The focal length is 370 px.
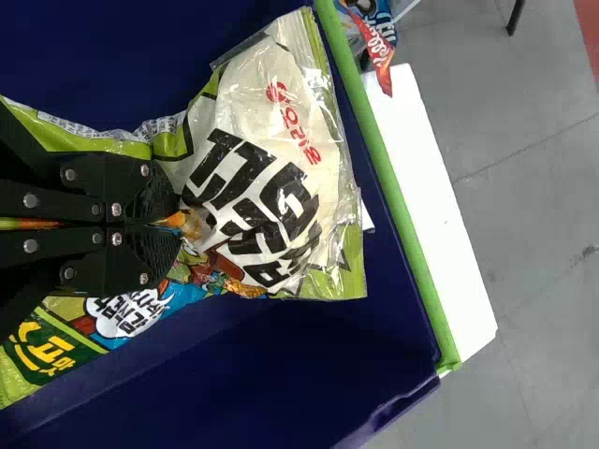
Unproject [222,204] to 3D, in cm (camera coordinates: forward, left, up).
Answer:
(14.3, 3.2, 0.7)

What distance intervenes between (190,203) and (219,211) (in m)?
0.013

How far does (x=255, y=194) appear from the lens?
0.142 m

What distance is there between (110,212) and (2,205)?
0.105ft

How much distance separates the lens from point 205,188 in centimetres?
14.3

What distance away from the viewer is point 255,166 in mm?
139

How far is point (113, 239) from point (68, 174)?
0.080ft

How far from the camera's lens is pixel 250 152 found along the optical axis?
139 millimetres

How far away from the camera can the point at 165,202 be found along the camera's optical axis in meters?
0.144

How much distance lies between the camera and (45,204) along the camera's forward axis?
3.79 inches

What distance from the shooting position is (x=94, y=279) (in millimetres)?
113

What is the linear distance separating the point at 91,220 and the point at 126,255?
17mm

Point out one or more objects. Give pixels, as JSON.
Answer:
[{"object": "snack bag", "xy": [267, 178]}]

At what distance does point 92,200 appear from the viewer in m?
0.111

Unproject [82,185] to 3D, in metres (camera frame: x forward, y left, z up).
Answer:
(0.109, 0.066, 0.011)
